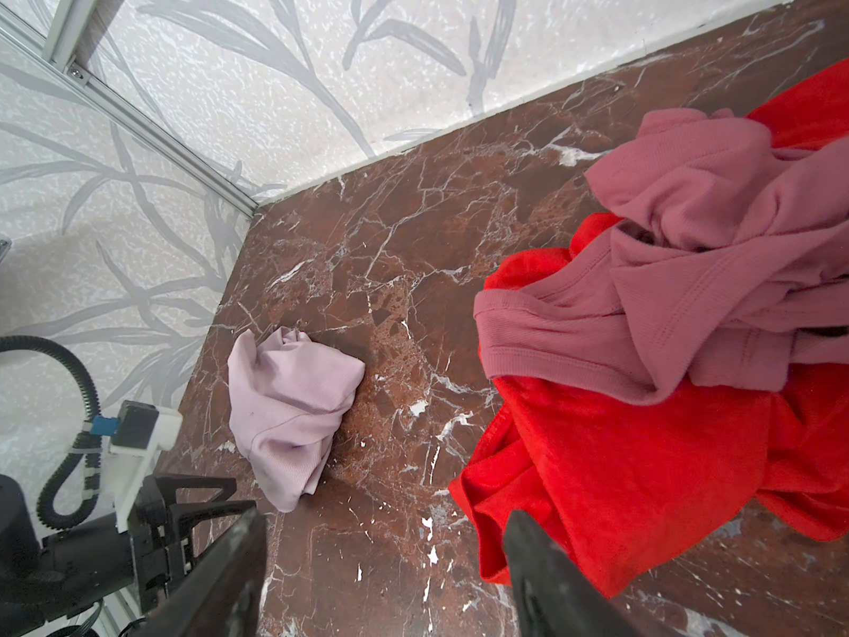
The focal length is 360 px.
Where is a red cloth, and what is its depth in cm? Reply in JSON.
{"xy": [629, 479], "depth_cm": 20.1}
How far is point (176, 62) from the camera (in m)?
0.578
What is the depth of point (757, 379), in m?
0.192
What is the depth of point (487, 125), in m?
0.471
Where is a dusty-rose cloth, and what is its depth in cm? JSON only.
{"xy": [742, 277], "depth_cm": 18.3}
